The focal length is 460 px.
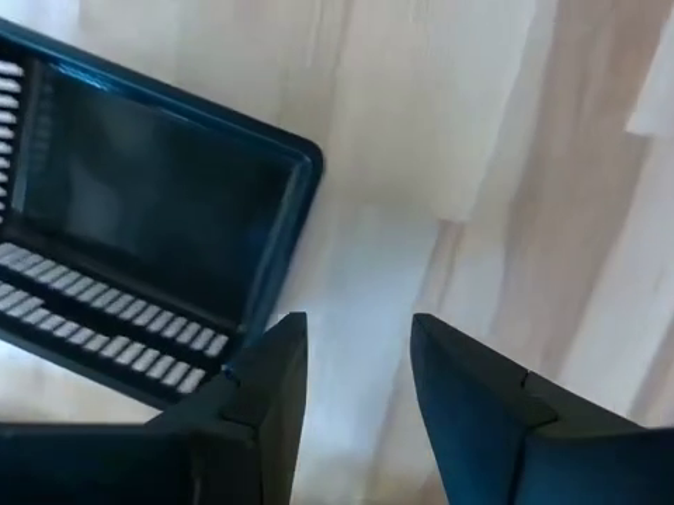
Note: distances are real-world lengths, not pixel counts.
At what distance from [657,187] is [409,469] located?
16.6 cm

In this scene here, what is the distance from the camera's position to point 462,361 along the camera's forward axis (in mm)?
79

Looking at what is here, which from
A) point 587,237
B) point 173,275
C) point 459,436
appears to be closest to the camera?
point 459,436

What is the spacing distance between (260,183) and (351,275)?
57 mm

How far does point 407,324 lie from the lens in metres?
0.205

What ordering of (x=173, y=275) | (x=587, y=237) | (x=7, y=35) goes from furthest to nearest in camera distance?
(x=173, y=275)
(x=587, y=237)
(x=7, y=35)

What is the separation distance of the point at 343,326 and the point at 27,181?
165 millimetres

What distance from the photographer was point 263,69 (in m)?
0.185

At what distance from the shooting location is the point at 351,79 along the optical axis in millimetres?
181

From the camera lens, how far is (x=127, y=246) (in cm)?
21.4

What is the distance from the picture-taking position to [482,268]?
0.194 meters

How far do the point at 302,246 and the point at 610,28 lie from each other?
5.60 inches

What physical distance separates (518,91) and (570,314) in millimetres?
94

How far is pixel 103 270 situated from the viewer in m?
0.218

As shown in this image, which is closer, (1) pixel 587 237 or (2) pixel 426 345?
(2) pixel 426 345

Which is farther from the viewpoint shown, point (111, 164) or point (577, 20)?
point (111, 164)

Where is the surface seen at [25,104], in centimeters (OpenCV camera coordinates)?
(-13.9, -6.6, 19.8)

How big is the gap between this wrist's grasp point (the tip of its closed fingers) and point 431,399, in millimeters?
23

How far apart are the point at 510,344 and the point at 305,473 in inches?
4.86

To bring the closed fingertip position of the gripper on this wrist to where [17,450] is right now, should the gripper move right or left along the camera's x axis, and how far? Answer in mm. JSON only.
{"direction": "left", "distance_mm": 31}

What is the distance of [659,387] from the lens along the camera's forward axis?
0.645 feet

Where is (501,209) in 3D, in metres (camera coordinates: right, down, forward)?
(0.067, -0.017, 0.186)

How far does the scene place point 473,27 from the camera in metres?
0.171

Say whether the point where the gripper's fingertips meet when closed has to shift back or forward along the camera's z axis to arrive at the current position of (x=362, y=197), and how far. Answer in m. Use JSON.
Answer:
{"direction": "forward", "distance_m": 0.083}

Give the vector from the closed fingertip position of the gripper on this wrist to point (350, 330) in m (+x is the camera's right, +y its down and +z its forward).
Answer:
(-0.001, 0.016, 0.100)

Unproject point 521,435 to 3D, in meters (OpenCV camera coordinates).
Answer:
(0.025, 0.024, 0.061)

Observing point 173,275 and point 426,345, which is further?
point 173,275
